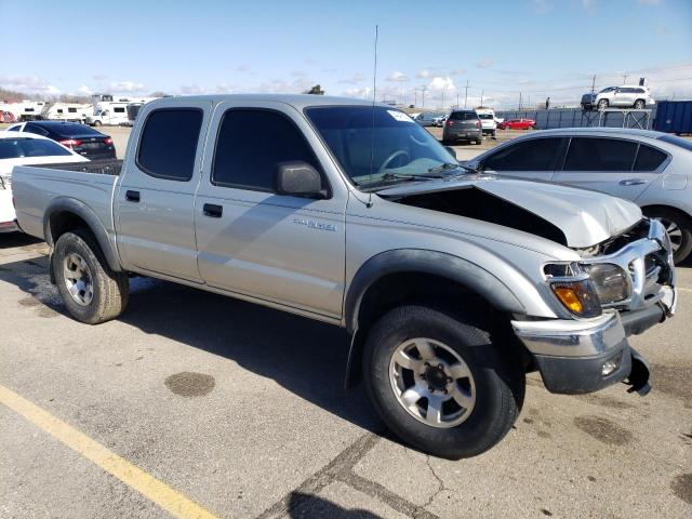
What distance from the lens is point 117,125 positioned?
5078 cm

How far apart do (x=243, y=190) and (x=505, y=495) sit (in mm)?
2389

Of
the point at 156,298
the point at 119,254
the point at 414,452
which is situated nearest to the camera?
the point at 414,452

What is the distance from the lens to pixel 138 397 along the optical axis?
386 centimetres

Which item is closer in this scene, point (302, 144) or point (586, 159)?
point (302, 144)

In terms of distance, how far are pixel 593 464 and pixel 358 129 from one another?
8.03ft

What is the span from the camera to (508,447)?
10.7ft

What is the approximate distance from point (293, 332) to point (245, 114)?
1949 mm

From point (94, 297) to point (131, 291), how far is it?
1189 mm

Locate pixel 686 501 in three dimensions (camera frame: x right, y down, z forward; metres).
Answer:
(1.62, 1.15, 2.79)

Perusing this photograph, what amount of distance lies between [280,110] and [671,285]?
8.60 ft

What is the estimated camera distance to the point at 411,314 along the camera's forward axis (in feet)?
10.2

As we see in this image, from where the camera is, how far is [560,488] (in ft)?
9.50

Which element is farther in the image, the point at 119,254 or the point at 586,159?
the point at 586,159

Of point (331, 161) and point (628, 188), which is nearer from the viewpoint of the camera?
point (331, 161)

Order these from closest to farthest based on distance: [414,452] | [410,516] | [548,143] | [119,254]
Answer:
1. [410,516]
2. [414,452]
3. [119,254]
4. [548,143]

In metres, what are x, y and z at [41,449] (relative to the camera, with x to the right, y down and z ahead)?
(-1.68, 1.05, 3.24)

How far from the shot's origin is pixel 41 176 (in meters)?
5.41

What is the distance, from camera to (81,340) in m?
4.88

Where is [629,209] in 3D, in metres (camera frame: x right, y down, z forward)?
(1.72, -0.31, 3.56)

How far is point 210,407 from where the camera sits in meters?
3.72

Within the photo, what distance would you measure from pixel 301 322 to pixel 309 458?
87.0 inches

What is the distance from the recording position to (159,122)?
4559mm
